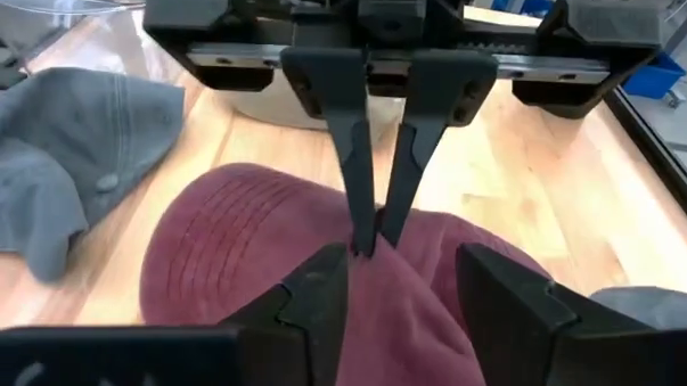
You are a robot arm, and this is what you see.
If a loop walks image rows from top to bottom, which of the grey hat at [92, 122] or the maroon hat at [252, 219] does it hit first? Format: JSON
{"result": "the grey hat"}

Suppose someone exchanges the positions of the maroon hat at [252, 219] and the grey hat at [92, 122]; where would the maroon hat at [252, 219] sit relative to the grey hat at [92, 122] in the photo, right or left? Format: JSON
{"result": "left"}

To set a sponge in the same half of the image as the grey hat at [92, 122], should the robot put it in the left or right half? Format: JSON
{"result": "left"}

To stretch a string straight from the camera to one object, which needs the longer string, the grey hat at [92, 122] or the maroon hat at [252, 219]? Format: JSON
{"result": "the grey hat"}

